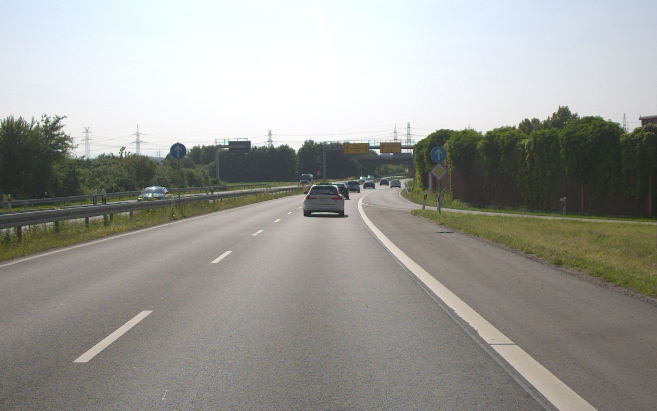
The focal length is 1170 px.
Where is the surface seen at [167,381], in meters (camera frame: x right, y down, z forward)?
(-1.20, 1.35, 8.91)

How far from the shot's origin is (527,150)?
2827 inches

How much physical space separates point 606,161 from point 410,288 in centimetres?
4783

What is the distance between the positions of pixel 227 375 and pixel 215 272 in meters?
9.96

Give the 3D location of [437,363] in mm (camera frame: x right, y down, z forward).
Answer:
(937, 1359, 9884)

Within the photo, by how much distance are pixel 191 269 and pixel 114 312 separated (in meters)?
6.42

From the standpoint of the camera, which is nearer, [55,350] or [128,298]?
[55,350]

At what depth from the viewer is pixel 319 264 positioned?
2109 centimetres

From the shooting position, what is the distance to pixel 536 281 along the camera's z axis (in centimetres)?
1811

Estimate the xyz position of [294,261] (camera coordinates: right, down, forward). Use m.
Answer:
(-0.60, 1.12, 22.04)

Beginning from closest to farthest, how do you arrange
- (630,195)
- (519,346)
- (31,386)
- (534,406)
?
(534,406)
(31,386)
(519,346)
(630,195)

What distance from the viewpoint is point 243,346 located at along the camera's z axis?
10.8 metres

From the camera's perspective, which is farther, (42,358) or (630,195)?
(630,195)

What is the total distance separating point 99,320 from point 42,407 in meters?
4.70

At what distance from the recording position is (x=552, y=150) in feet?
224

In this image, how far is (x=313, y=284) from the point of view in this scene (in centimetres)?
1705

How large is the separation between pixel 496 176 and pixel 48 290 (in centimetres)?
6378

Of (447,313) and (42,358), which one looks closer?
(42,358)

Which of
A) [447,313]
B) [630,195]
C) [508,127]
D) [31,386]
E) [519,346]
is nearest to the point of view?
[31,386]

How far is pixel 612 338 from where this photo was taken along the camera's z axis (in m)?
11.6

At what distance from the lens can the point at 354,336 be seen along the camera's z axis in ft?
37.9

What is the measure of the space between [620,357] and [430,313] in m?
3.54

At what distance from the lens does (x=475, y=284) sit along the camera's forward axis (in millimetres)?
17385
